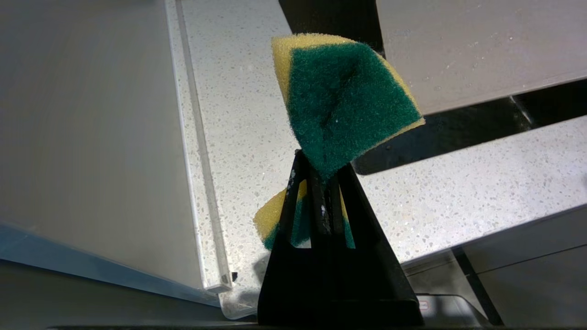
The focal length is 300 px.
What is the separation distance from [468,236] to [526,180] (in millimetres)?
101

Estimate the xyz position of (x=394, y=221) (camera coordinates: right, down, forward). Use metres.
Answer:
(0.105, 0.055, 0.312)

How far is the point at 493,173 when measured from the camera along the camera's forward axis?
33.2cm

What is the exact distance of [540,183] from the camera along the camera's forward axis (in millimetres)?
325

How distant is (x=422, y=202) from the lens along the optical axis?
1.049 feet

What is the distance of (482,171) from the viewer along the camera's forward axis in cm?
33.3

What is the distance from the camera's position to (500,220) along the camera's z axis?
309 millimetres

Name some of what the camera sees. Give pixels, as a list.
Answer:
- green-and-yellow sponge [343,96]

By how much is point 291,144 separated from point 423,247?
18.6 cm

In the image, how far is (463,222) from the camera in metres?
0.309

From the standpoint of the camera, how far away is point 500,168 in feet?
1.097

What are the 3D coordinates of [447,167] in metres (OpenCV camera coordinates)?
(0.174, -0.002, 0.337)

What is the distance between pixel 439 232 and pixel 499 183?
0.096 meters

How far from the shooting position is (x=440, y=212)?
31.4cm
